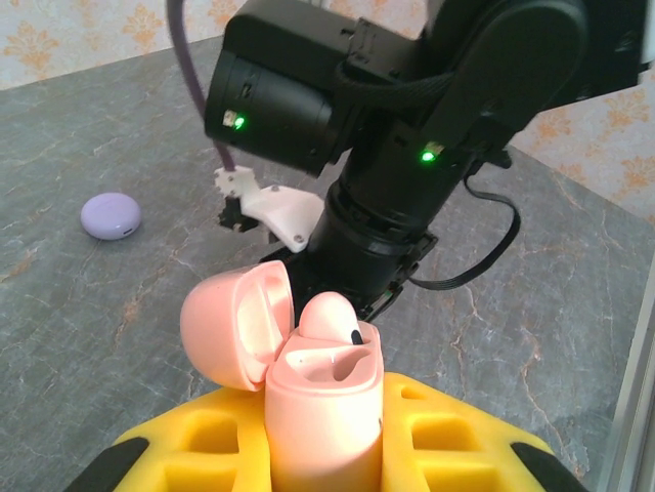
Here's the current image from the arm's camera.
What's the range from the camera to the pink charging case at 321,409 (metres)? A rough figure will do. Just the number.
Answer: 0.06
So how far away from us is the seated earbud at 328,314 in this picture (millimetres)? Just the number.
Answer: 81
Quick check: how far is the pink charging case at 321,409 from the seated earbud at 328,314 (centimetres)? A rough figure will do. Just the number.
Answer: 2
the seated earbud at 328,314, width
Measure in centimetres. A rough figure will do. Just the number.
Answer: 1
